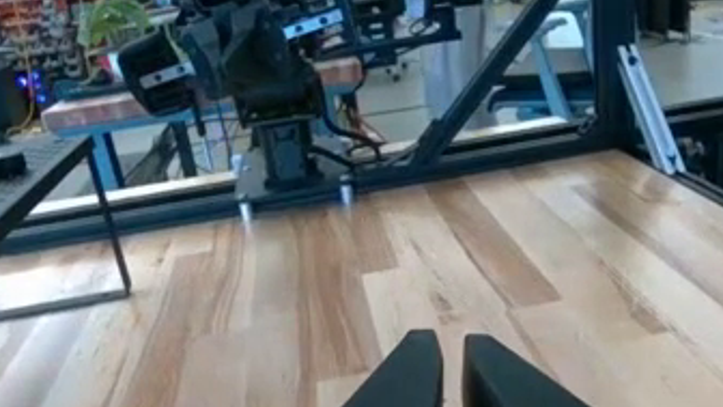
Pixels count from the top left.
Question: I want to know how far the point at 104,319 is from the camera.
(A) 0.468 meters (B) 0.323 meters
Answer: (A)

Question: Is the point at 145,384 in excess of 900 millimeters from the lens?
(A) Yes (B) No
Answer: (B)

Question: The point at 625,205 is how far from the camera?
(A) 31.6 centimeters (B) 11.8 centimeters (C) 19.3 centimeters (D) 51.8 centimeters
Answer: (D)

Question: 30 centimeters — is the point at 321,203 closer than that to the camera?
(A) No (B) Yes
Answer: (A)

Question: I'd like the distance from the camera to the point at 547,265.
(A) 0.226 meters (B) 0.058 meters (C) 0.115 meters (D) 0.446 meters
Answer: (D)

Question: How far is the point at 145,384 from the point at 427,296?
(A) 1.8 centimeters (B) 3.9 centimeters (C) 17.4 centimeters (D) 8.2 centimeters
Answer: (C)

